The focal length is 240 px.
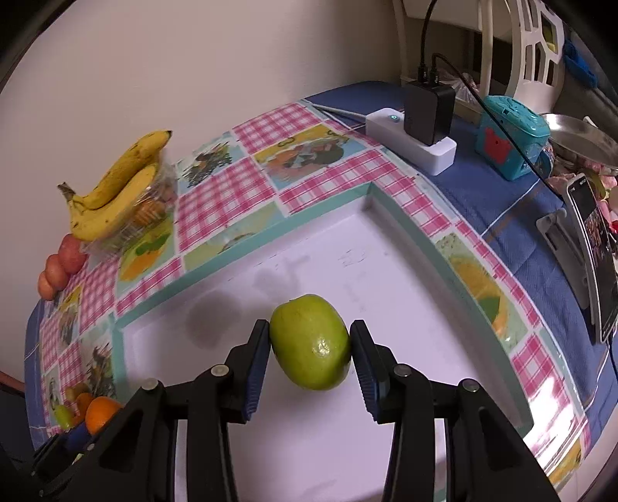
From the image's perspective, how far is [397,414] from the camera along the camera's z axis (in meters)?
0.062

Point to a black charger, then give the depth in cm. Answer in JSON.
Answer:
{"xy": [421, 128], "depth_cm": 19.4}

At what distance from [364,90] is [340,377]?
1.546ft

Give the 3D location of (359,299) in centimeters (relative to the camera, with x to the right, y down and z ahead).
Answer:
(3.8, 2.5, 17.2)

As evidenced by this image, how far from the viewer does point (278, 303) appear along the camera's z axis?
184mm

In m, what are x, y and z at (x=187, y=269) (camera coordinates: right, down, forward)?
(-0.122, 0.004, 0.218)

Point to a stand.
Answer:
(566, 257)

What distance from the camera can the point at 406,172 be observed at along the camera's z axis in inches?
8.48

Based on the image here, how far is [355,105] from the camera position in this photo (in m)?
0.320

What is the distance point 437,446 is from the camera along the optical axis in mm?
107

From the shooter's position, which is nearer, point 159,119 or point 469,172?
point 469,172

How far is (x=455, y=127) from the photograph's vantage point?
25.3 cm

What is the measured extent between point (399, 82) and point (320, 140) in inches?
13.94

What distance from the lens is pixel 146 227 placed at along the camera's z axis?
10.87 inches

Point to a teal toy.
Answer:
(525, 134)

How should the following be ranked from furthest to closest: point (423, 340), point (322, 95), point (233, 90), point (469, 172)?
point (322, 95) > point (233, 90) > point (469, 172) > point (423, 340)

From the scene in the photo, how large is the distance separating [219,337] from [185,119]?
1.211ft

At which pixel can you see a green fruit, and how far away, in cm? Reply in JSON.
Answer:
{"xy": [311, 341], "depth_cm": 10.1}

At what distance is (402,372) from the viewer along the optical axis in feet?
0.239

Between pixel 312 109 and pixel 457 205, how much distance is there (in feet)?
0.918

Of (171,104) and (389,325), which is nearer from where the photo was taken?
(389,325)
